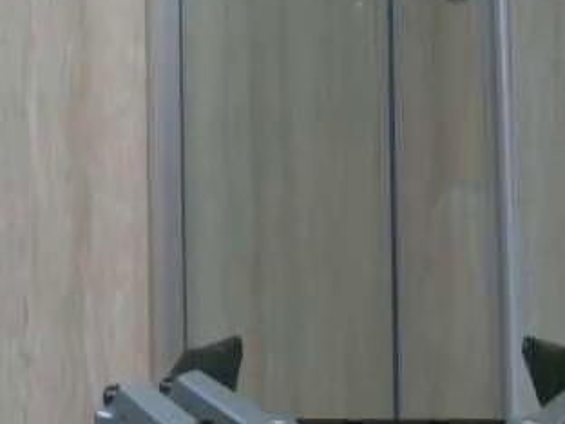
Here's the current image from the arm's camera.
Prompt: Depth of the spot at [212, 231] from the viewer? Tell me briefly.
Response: 727 mm.

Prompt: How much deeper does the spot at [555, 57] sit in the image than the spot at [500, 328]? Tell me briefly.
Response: 754 mm behind.

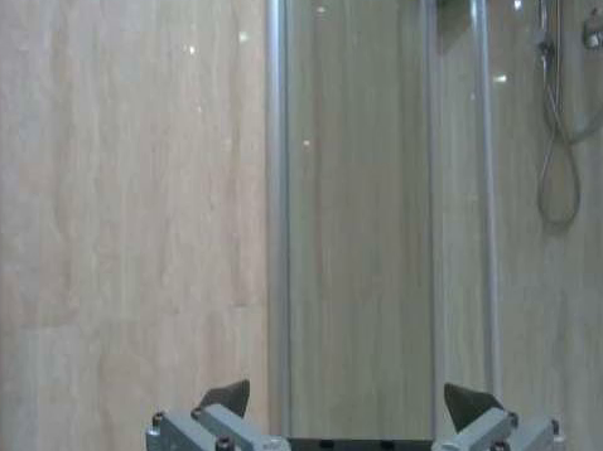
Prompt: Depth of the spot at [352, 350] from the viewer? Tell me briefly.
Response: 804 mm.

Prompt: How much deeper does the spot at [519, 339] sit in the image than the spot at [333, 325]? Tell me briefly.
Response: 490 mm behind.

